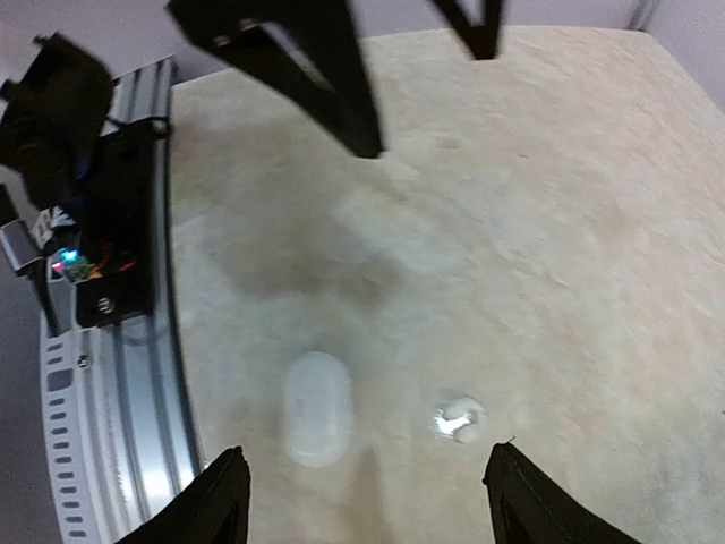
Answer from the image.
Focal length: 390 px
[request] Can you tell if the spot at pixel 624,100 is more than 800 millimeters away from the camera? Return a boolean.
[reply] False
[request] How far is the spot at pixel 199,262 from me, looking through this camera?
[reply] 263 millimeters.
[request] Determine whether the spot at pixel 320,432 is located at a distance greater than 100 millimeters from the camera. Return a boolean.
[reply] True
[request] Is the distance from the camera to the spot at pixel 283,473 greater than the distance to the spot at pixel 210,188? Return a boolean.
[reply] False
